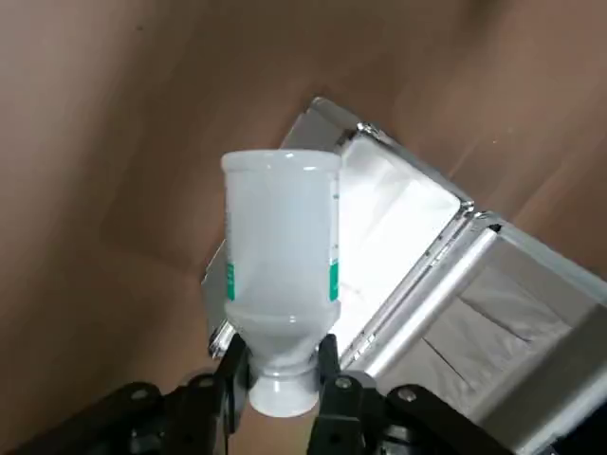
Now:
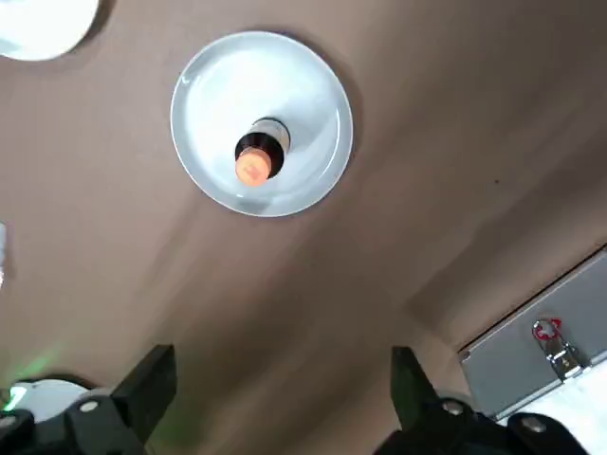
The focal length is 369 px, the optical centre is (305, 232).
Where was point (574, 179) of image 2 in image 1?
[237, 17]
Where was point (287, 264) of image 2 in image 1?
out of view
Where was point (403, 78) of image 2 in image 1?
out of view
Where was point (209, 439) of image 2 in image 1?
out of view
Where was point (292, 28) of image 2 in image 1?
out of view
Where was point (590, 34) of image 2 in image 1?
out of view
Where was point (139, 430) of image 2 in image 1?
on the gripper
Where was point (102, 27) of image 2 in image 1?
out of view
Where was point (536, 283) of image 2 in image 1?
hidden
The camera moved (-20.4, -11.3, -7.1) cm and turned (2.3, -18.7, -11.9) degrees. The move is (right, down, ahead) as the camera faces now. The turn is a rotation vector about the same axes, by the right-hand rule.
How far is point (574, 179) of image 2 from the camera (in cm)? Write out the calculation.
Match in image 1: (237, 17)
Lens distortion: small
Corrected for the turn = (237, 17) rotated by (-2.3, 18.7, 11.9) degrees = (402, 37)
Parallax in x = 402 − 574 = -172 px
Pixels from centre = 402 − 305 = 97 px
Depth = (focal length × move right − pixels from centre × move ahead) ÷ parallax = (369 × (-20.4) − 97 × (-7.1)) ÷ (-172) = (-7527.6 − (-688.7)) ÷ (-172) = -6838.9 ÷ (-172) = 39.8 cm
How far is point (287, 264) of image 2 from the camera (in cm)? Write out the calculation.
Match in image 1: out of view, so can't triangulate
Estimated depth ≈ 47.0 cm
